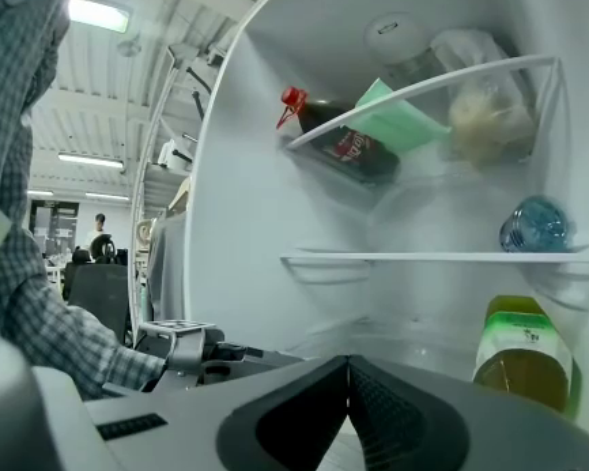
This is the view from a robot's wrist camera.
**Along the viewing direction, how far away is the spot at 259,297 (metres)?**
roughly 0.325 metres

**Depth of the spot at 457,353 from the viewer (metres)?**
roughly 0.295 metres

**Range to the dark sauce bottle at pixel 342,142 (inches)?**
roughly 13.6 inches

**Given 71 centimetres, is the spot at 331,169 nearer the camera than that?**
yep

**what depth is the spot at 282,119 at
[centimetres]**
roughly 32.7 centimetres

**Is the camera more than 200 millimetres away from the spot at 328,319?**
yep

